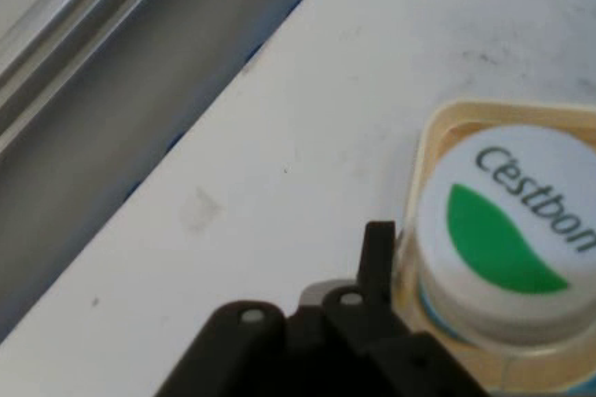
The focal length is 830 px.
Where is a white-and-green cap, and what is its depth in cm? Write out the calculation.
Pixel: (526, 227)
Edges: (525, 125), (525, 344)
Size in pixels = 344 - 125 = 219 px
Actual size ≈ 4.0 cm
Depth = focal length * actual size / size in pixels = 830 * 4.0 / 219 = 15.2 cm
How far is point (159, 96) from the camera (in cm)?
74.2
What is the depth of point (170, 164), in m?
0.45
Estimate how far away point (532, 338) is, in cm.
13.8
